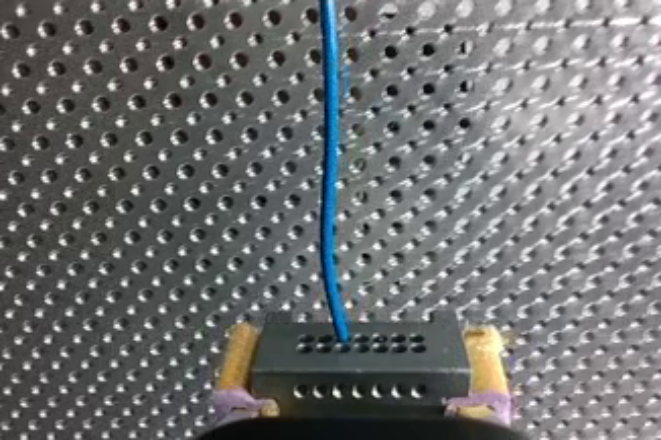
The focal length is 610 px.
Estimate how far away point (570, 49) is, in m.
0.322
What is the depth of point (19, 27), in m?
0.323
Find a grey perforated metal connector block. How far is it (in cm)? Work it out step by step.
Location: (386, 374)
Opposite edges: (254, 365), (467, 363)
Size in the image = sqrt((467 - 254)**2 + (365 - 363)**2) = 213 px
Physical size ~ 3.9 cm
Distance = focal length * physical size / size in the image = 610 * 3.9 / 213 = 11.2 cm
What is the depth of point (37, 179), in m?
0.357
